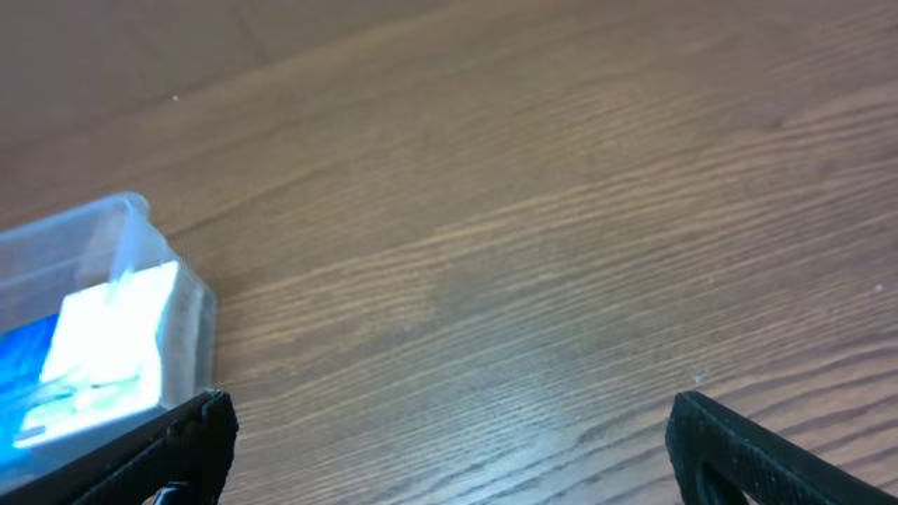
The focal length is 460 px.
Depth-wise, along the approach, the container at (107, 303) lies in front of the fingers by 18.4 cm.
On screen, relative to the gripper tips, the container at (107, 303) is higher.
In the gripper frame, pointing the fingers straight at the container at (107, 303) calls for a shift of 22.5 cm to the left and 8.5 cm down.
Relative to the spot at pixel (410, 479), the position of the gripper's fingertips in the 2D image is higher.
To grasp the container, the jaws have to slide left.
